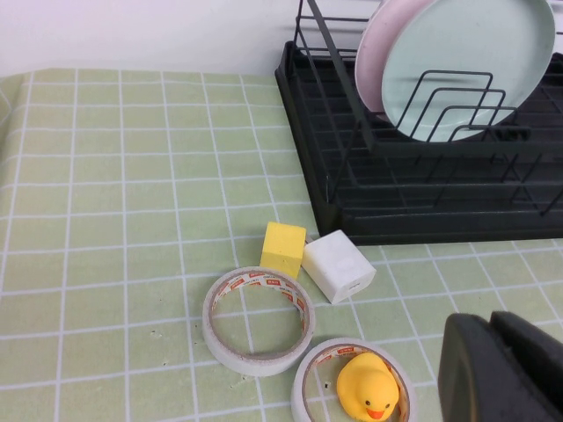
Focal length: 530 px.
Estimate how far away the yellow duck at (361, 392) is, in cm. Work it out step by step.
Physical size ≈ 4.5 cm
Edge pixels: (342, 405), (391, 375)
Size in pixels = sqrt((391 - 342)^2 + (405 - 375)^2) = 57 px
Depth = focal length * physical size / size in pixels = 530 * 4.5 / 57 = 41.8 cm
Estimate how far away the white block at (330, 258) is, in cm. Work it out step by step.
Physical size ≈ 5.9 cm
Edge pixels: (316, 240), (357, 291)
Size in pixels = sqrt((357 - 316)^2 + (291 - 240)^2) = 65 px
Depth = focal length * physical size / size in pixels = 530 * 5.9 / 65 = 48.1 cm
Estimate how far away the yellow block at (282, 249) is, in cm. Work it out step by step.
Physical size ≈ 4.2 cm
Edge pixels: (279, 270), (287, 225)
Size in pixels = sqrt((287 - 279)^2 + (270 - 225)^2) = 46 px
Depth = focal length * physical size / size in pixels = 530 * 4.2 / 46 = 48.4 cm
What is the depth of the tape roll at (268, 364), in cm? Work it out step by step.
Physical size ≈ 9.2 cm
Edge pixels: (202, 321), (314, 321)
Size in pixels = 314 - 202 = 112 px
Depth = focal length * physical size / size in pixels = 530 * 9.2 / 112 = 43.5 cm
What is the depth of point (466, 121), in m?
0.64
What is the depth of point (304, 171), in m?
0.59
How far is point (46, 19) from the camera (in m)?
0.64
